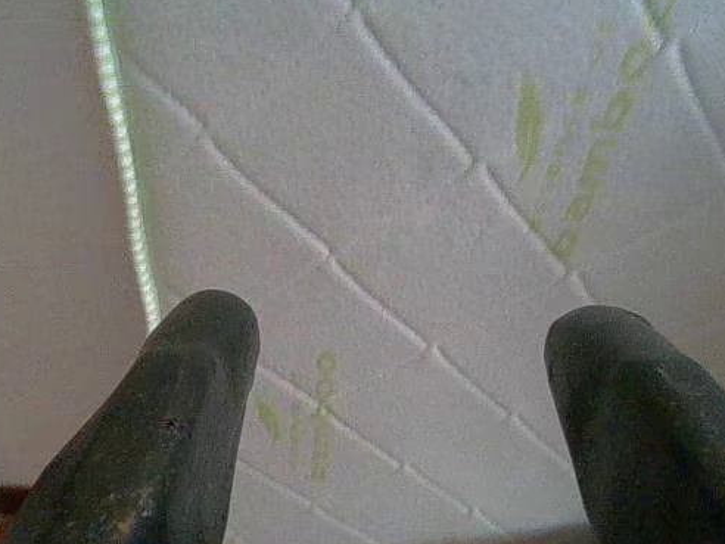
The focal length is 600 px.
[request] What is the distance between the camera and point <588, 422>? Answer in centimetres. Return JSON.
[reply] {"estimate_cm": 8.6}
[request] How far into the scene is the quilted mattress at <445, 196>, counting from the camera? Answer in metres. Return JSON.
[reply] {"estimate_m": 0.363}
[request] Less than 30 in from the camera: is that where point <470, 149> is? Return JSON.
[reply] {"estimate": true}
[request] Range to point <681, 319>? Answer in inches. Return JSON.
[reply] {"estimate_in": 16.9}
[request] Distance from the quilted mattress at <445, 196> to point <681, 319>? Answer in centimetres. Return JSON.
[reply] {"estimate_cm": 20.8}
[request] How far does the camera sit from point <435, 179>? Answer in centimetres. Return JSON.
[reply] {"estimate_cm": 35.6}
